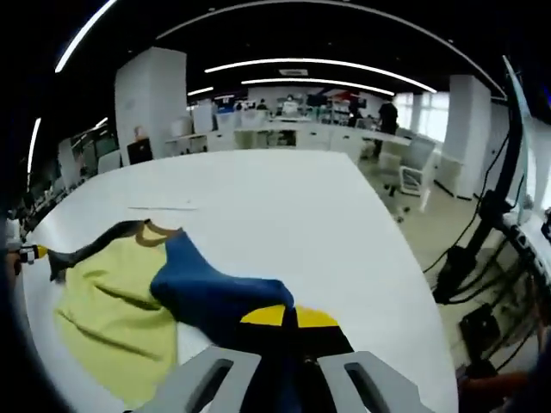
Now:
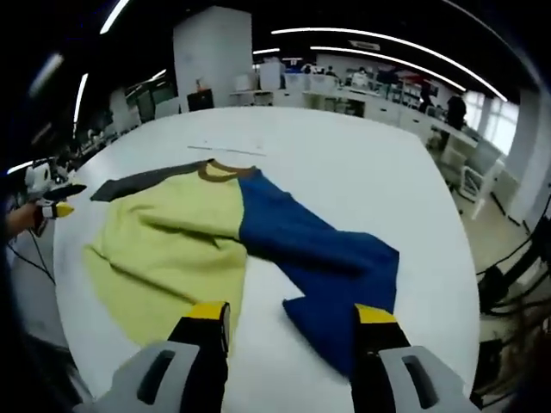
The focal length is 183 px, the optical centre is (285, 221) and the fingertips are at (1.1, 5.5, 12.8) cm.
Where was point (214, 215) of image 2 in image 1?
[146, 281]
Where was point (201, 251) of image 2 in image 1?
[139, 313]
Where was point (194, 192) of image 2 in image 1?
[131, 258]
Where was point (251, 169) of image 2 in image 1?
[178, 232]
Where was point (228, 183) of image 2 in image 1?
[158, 248]
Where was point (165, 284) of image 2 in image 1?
[118, 341]
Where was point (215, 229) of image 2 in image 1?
[145, 296]
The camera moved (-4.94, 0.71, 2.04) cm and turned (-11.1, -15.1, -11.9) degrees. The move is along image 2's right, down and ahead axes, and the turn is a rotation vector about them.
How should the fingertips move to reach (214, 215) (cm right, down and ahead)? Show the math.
In image 1: (146, 281)
Lens distortion: too large to triangulate
Estimated depth ≈ 24.3 cm
Right of the camera ≈ -9.9 cm
Down from the camera ≈ -0.8 cm
Offset = (right, down, depth) − fingertips = (-9.9, -0.8, 24.3) − (1.1, 5.5, 12.8) = (-11.0, -6.3, 11.5) cm
Between the fingers? no
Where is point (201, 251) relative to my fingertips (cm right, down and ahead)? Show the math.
In image 1: (139, 313)
Lens distortion: too large to triangulate
Estimated depth ≈ 19.9 cm
Right of the camera ≈ -10.1 cm
Down from the camera ≈ 3.6 cm
Offset = (right, down, depth) − fingertips = (-10.1, 3.6, 19.9) − (1.1, 5.5, 12.8) = (-11.2, -1.9, 7.1) cm
Between the fingers? no
